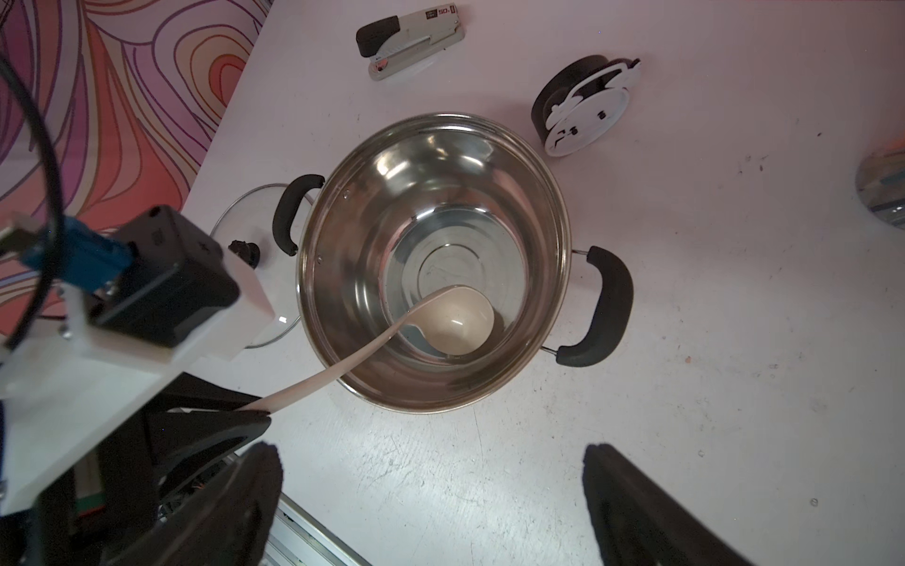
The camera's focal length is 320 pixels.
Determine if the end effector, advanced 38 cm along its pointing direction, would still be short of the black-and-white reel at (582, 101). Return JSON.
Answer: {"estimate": false}
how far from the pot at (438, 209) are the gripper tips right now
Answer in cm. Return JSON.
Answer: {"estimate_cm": 34.8}
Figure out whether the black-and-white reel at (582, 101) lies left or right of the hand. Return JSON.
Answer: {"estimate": "right"}
